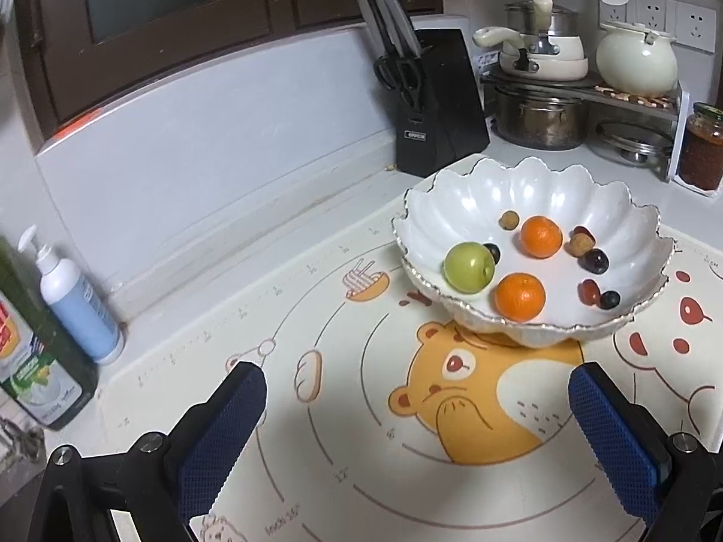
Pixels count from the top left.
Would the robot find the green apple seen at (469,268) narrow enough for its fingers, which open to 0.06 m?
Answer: yes
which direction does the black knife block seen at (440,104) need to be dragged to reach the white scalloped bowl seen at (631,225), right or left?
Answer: right
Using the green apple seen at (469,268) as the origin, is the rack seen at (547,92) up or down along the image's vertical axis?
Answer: up
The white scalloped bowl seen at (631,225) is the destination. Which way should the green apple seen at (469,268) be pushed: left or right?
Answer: right
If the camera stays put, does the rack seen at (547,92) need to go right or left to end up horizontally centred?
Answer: left
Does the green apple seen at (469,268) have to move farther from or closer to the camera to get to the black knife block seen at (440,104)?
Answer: farther
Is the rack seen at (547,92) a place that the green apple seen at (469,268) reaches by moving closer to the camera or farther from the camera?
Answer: farther
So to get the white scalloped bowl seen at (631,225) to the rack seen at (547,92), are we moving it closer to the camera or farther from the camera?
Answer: farther
